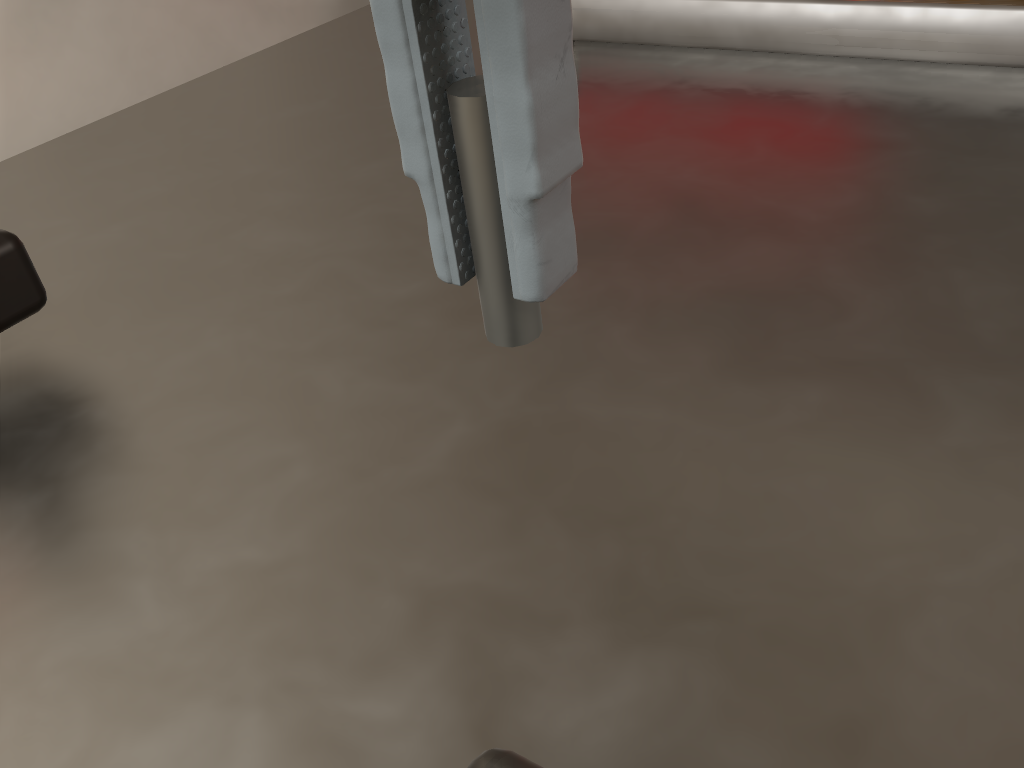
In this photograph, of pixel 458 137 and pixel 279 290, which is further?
pixel 279 290

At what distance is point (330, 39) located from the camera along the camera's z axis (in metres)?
1.239

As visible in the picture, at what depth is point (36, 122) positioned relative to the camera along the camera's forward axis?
4.161ft

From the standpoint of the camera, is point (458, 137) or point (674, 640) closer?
point (458, 137)

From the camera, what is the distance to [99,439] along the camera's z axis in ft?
1.792

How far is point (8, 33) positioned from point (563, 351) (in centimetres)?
105.0

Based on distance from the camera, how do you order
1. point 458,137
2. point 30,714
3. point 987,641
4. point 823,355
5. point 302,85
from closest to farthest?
point 458,137 → point 987,641 → point 30,714 → point 823,355 → point 302,85

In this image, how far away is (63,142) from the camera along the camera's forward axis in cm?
101.4

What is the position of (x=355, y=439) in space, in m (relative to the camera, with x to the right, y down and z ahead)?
(-0.089, 0.031, 0.517)

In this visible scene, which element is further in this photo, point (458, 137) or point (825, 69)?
point (825, 69)

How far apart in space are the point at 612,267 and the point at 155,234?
0.403 metres

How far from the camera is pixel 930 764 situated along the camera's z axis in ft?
1.066

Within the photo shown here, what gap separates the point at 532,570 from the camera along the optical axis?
16.59 inches

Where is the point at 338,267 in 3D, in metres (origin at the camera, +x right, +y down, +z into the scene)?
(-0.131, -0.088, 0.691)

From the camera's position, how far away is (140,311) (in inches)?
26.43

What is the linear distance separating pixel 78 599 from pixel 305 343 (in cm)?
22.4

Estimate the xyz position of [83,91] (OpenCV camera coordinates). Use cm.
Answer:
(-61.6, -42.1, 131.3)

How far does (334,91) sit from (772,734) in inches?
35.38

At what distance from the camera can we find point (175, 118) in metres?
1.037

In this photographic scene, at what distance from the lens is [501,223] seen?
0.280 metres

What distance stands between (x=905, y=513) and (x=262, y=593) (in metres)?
0.302

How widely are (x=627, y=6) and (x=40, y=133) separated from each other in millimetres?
830

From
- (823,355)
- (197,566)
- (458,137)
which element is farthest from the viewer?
(823,355)
